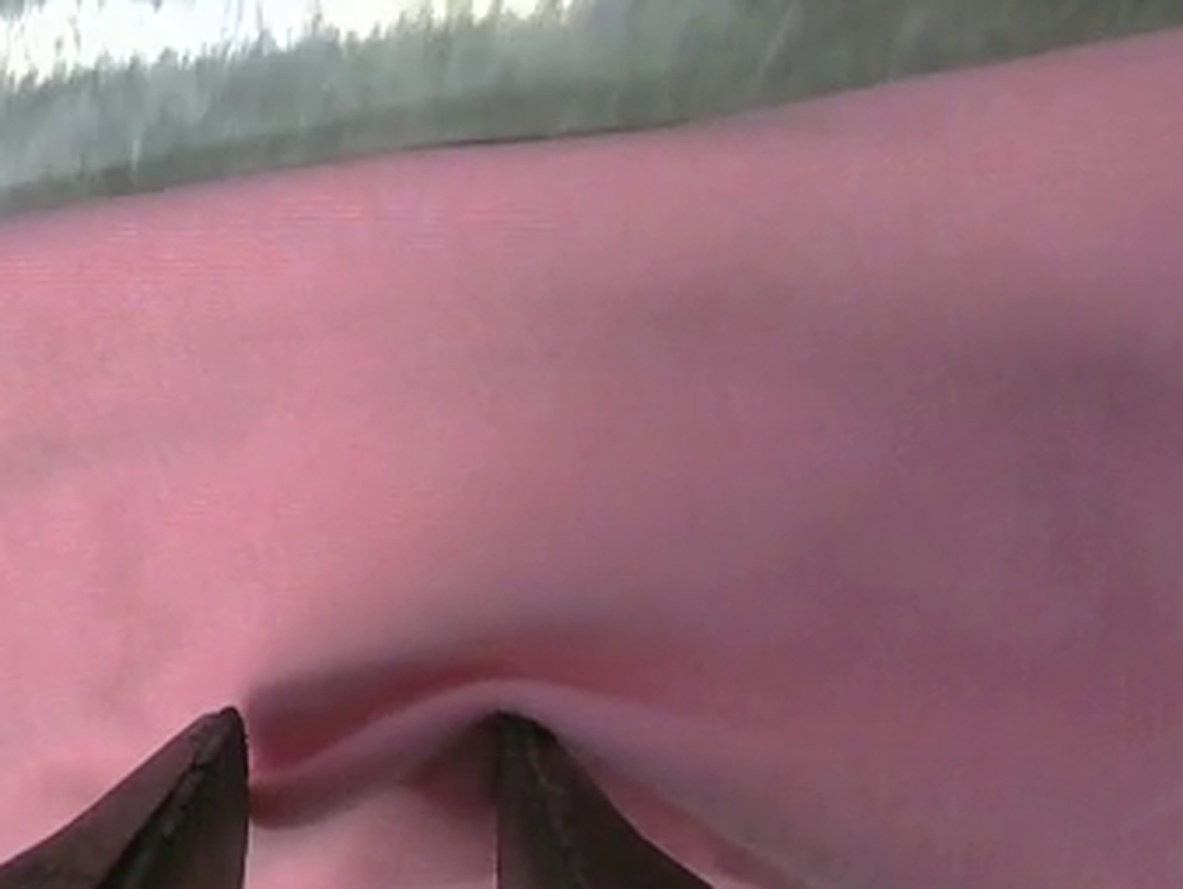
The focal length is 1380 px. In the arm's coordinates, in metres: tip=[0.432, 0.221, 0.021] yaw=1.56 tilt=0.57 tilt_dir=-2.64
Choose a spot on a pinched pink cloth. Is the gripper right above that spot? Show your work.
Pinched pink cloth: at (967, 481)
Where the gripper would land: (375, 739)
Gap right in the image: about 0.057 m
Gap up in the image: about 0.035 m
Image right, in the arm's axes = (cos(yaw), sin(yaw)) = (cos(1.56), sin(1.56)) = (0.011, 1.000)
Image up, in the arm's axes = (-sin(yaw), cos(yaw)) = (-1.000, 0.011)
Move = gap right * image right + gap up * image up = 0.057 * (0.011, 1.000) + 0.035 * (-1.000, 0.011) = (-0.034, 0.057) m
Goal = tip + move = (0.432, 0.221) + (-0.034, 0.057) = (0.398, 0.278) m
Length of the move = sqrt((-0.034)^2 + 0.057^2) = 0.066 m
Lined up (within 0.02 m)? 0.066 >= 0.02, so no
